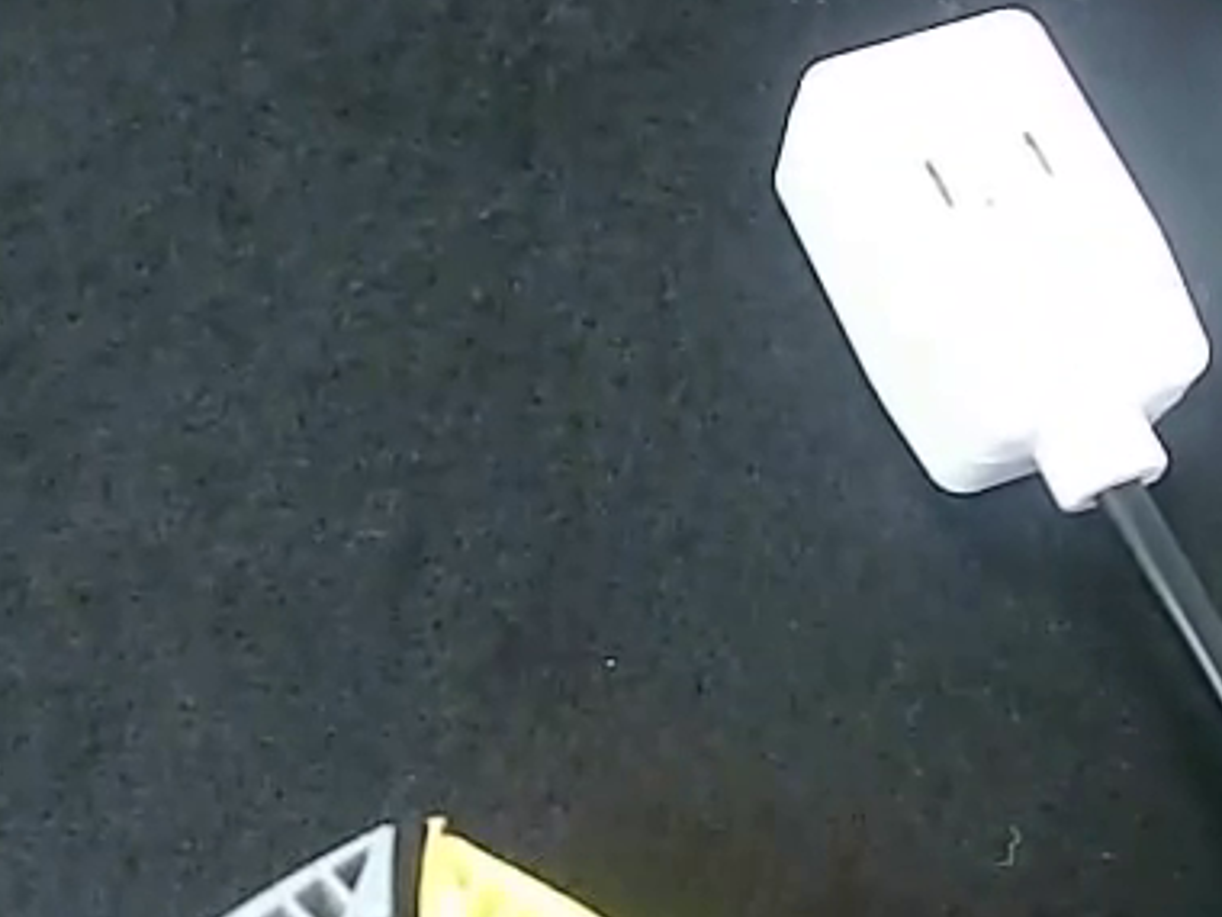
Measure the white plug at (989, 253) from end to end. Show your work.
Real size ≈ 5.5 cm
Opposite edges: (888, 46), (1105, 491)
Apparent size = √((1105 - 888)² + (491 - 46)²) = 495 px
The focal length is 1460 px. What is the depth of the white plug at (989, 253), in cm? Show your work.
Distance from the camera = focal length · real size / apparent size = 1460 · 5.5 / 495 = 16.2 cm
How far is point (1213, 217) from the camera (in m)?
0.179
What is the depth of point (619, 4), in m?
0.188
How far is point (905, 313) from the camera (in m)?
0.159
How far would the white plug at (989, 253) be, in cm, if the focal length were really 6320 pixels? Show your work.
Distance from the camera = focal length · real size / apparent size = 6320 · 5.5 / 495 = 70.2 cm
